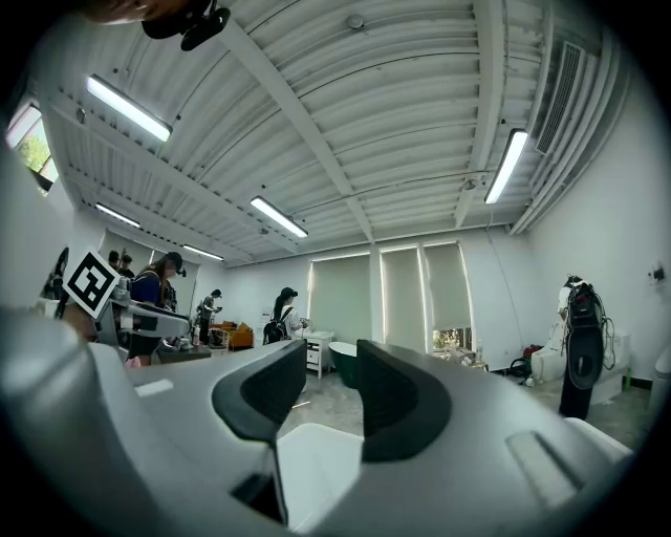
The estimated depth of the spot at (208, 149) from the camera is 1.43 metres.
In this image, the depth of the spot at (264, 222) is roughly 3.08 metres.
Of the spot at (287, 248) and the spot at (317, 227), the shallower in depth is the spot at (317, 227).
